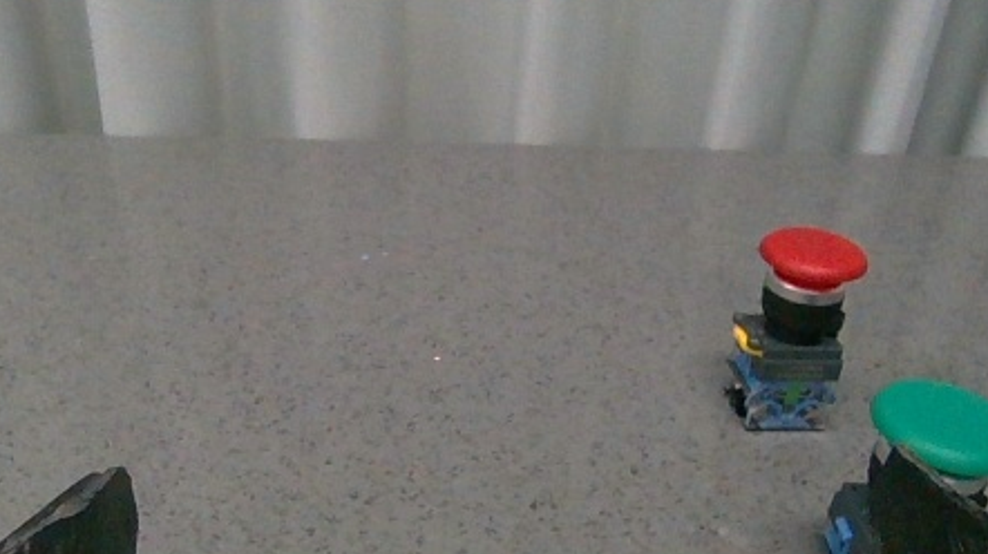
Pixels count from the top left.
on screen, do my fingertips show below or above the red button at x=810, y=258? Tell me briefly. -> The fingertips appear below the red button at x=810, y=258 in the photo.
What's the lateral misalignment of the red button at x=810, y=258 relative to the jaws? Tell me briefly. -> About 14.0cm to the right.
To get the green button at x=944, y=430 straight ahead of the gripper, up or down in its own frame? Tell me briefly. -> Move the gripper down.
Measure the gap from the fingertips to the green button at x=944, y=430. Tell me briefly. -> 19.7cm from the fingertips.
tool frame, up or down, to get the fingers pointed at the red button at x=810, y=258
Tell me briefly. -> Go down.
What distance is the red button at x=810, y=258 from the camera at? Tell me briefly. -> 32.6cm, roughly.
